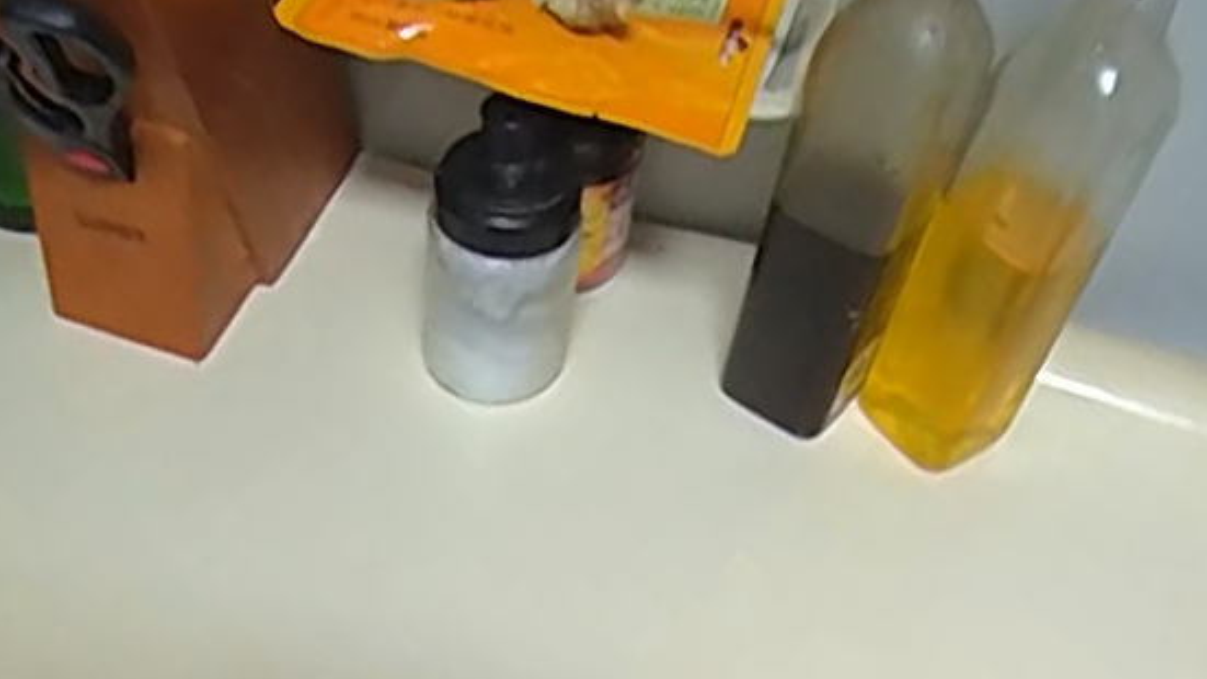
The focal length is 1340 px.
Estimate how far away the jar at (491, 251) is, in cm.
56.2
